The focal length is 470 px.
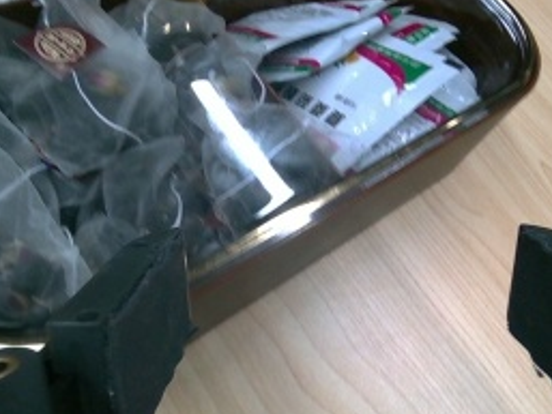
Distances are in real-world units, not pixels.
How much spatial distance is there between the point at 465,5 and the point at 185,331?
21.6cm

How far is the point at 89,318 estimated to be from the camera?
66mm

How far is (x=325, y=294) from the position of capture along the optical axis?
19.8 cm

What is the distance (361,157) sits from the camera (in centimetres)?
17.7

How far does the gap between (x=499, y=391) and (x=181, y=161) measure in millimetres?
162

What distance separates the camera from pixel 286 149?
0.16 meters

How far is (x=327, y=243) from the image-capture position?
0.18 m

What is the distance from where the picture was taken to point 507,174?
249 millimetres

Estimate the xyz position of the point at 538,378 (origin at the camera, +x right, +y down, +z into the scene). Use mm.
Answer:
(117, 77, 198)

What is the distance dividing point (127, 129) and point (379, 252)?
4.74 inches

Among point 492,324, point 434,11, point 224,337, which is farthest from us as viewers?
point 434,11

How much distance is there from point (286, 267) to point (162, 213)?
0.05m

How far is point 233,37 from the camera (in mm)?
178

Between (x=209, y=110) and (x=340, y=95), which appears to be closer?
(x=209, y=110)

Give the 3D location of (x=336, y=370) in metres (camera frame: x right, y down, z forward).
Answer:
(0.024, 0.066, 0.184)

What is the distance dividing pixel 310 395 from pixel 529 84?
0.16 meters

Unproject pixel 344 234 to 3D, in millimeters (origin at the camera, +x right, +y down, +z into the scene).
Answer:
(29, 12, 191)

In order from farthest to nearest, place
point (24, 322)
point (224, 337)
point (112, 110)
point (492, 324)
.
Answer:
point (492, 324) > point (224, 337) > point (112, 110) > point (24, 322)

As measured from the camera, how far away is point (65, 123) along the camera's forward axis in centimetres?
15.1

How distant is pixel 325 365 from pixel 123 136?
114 millimetres

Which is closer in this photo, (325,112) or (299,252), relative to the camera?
(299,252)

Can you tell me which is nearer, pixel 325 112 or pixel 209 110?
pixel 209 110

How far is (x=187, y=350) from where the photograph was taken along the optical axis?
17.8 centimetres
